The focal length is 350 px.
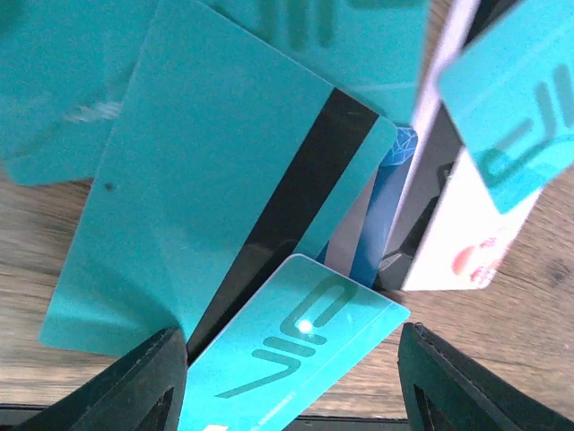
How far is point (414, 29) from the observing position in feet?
0.24

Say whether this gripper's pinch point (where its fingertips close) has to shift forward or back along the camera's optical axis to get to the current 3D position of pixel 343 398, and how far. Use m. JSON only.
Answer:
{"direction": "forward", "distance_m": 0.040}

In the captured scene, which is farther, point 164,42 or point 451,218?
point 451,218

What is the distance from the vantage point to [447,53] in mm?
77

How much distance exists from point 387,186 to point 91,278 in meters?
0.07

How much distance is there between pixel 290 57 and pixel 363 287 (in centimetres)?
6.5

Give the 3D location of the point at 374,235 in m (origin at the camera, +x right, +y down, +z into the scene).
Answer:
(0.023, 0.005, 0.097)

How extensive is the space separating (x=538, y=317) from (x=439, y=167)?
0.10 metres

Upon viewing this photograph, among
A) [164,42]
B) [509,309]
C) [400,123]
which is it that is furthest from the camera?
[509,309]

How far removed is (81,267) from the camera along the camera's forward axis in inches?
3.05

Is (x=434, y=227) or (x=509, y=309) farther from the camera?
(x=509, y=309)

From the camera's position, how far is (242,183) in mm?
77

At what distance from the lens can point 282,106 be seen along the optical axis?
7.2 centimetres

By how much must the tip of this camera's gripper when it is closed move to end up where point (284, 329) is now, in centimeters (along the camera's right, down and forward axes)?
(-0.2, -0.2, 0.7)

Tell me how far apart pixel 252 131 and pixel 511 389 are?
0.07 m

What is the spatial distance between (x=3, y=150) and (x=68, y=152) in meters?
0.01

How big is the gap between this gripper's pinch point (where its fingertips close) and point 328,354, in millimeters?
23

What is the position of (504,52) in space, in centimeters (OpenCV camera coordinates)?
(4.9, -3.8, 8.0)

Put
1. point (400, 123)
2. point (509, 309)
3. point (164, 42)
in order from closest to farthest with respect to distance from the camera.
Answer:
point (164, 42) → point (400, 123) → point (509, 309)

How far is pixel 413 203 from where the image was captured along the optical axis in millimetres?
95

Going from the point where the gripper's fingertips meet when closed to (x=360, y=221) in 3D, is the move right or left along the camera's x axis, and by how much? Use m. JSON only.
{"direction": "right", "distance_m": 0.018}

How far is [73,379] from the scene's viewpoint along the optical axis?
94 millimetres

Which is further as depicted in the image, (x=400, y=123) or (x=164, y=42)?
(x=400, y=123)

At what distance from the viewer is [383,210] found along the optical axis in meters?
0.09

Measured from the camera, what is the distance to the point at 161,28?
0.06 m

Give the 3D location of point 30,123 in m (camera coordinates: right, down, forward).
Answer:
(-0.046, -0.017, 0.062)

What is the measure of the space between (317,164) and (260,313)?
44 millimetres
